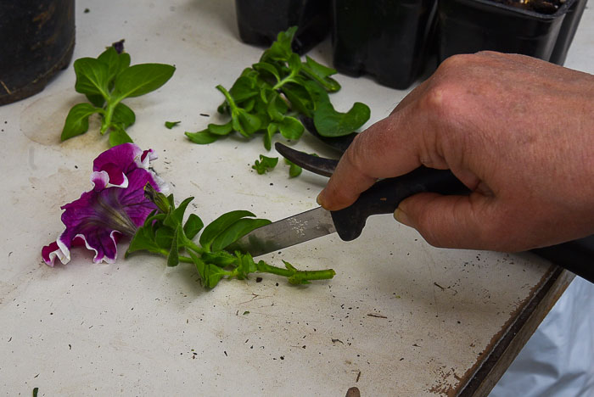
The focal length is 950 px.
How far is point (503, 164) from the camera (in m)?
0.45
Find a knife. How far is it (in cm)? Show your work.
Position in the image: (349, 215)
Opposite edges: (230, 250), (454, 176)
Size in the image = √((454 - 230)² + (250 - 176)²) = 236 px
Real size ≈ 13.0 cm
Depth = focal length × real size / size in the image = 950 × 13.0 / 236 = 52.3 cm
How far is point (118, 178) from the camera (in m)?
0.59
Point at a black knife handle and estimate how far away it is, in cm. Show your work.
Position in the image: (393, 198)
Opposite edges: (335, 223), (451, 172)
Size in the image = √((451 - 335)² + (223 - 172)²) = 127 px
Real size ≈ 6.7 cm
Depth = focal length × real size / size in the image = 950 × 6.7 / 127 = 50.1 cm
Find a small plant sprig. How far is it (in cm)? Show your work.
Position in the image: (210, 243)
Opposite edges: (144, 223), (331, 277)
Size in the image = √((331 - 144)² + (277 - 223)²) = 195 px
Real size ≈ 11.6 cm
Depth = focal length × real size / size in the image = 950 × 11.6 / 195 = 56.5 cm
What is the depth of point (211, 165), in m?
0.65
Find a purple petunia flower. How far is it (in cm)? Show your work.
Position in the image: (108, 205)
Opposite edges: (52, 265), (151, 149)
Size in the image = √((151 - 52)² + (265 - 149)²) = 153 px
Real size ≈ 9.4 cm
Depth = focal length × real size / size in the image = 950 × 9.4 / 153 = 58.4 cm
